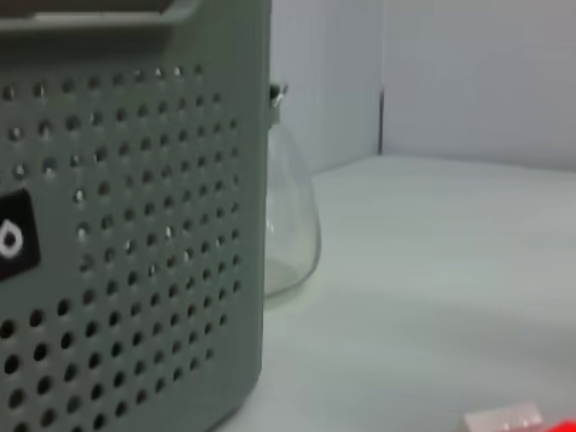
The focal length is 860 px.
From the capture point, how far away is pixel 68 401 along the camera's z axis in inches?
10.05

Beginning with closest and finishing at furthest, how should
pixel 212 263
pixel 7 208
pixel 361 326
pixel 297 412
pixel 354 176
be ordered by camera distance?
pixel 7 208 < pixel 212 263 < pixel 297 412 < pixel 361 326 < pixel 354 176

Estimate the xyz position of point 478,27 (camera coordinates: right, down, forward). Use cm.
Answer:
(18.3, -18.1, 86.7)

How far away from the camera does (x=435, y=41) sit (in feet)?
2.923

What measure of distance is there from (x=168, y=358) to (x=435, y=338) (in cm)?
18.4

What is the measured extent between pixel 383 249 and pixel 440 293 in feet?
0.308

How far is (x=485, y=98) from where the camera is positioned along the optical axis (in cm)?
87.8

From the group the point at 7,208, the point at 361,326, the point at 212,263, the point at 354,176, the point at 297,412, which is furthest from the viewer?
the point at 354,176

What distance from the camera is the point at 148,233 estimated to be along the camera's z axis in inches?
11.00

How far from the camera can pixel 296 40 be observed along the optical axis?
791 mm

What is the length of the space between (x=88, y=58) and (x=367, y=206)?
1.582 feet

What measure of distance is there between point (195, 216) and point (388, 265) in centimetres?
27.9

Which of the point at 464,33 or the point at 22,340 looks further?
the point at 464,33

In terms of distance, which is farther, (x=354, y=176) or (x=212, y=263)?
(x=354, y=176)

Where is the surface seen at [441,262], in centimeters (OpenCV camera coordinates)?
(9.9, 3.0, 56.3)

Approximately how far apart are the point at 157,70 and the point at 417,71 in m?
0.665

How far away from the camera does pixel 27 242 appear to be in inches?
9.24

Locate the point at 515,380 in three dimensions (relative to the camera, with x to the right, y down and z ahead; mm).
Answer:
(102, 74, 393)

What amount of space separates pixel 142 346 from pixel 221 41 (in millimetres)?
107

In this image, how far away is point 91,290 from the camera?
0.849ft

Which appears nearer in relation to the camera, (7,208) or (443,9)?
(7,208)

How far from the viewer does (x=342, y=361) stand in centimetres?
41.1

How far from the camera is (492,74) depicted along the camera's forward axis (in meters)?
0.870
